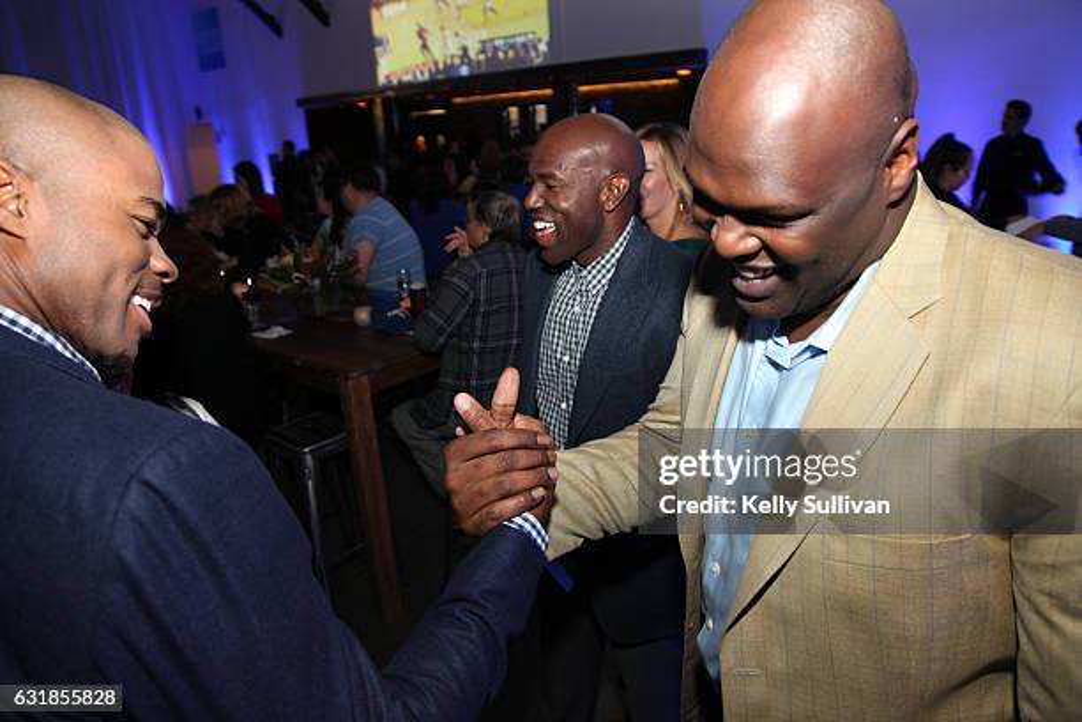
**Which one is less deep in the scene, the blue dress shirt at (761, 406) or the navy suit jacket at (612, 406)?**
the blue dress shirt

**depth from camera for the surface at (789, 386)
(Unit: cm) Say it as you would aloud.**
ninety-two centimetres

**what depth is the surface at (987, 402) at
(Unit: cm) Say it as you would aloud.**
seventy-seven centimetres

